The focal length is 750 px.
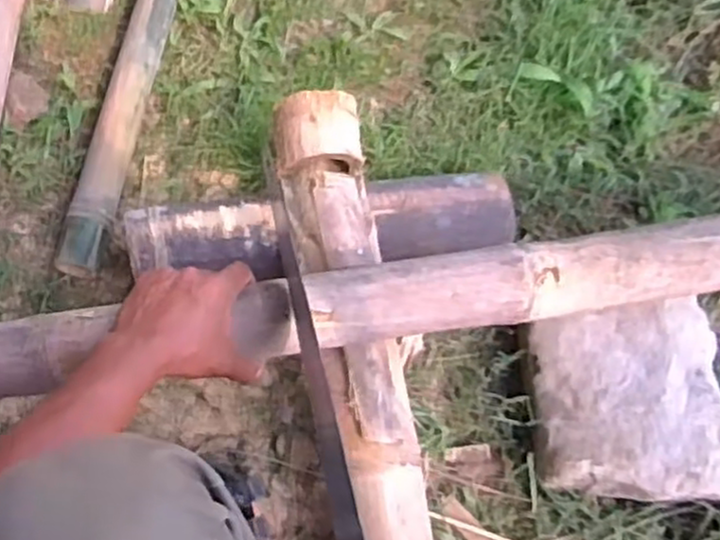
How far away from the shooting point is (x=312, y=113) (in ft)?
2.616

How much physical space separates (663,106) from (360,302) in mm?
609

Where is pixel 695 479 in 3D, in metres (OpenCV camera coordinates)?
(0.309, 0.203, 0.799)

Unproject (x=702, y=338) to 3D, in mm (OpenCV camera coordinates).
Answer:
(342, 73, 876)

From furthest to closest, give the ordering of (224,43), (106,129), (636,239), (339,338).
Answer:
(224,43)
(106,129)
(636,239)
(339,338)

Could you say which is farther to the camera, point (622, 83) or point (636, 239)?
point (622, 83)

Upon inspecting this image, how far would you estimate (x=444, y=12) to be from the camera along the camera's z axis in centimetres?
113.9

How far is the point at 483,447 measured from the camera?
871 mm

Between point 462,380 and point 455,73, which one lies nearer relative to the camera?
point 462,380

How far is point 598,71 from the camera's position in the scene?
106.6 centimetres

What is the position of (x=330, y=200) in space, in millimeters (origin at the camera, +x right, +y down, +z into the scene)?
(-35, -69, 763)

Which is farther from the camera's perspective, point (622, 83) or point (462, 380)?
point (622, 83)

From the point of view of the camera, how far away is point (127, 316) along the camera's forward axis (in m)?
0.596

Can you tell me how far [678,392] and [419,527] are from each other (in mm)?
319

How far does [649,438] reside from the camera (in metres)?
0.817

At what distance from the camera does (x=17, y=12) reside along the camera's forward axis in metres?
0.932

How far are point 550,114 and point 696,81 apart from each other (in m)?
0.190

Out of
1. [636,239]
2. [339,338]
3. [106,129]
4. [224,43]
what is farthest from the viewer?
[224,43]

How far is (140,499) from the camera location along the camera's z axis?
0.960 feet

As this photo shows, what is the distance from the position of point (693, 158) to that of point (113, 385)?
0.819 meters

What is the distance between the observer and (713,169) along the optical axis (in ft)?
3.410

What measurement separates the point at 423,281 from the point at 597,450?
271mm

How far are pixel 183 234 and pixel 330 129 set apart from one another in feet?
0.631
